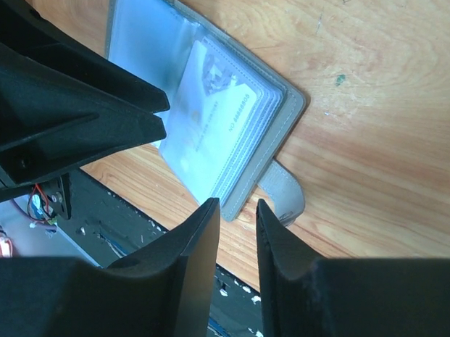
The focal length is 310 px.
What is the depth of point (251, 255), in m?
0.217
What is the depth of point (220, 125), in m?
0.178
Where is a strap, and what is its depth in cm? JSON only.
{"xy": [284, 193], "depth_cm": 18.1}
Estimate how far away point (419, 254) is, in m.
0.145
